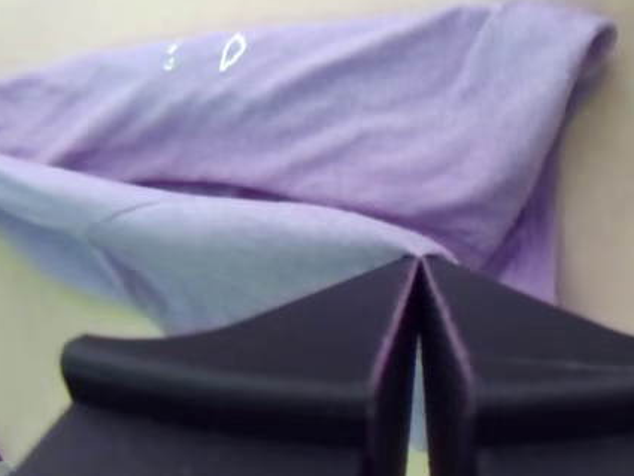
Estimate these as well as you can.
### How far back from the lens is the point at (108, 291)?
33.2 centimeters

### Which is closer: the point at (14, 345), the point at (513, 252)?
the point at (513, 252)

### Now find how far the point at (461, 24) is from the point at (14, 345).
48.9 centimeters

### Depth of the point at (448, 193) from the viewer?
18.8 centimeters

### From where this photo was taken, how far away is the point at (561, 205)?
20.1 centimeters

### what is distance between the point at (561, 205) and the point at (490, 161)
4.9 centimeters

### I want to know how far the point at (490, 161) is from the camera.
17.9 centimeters

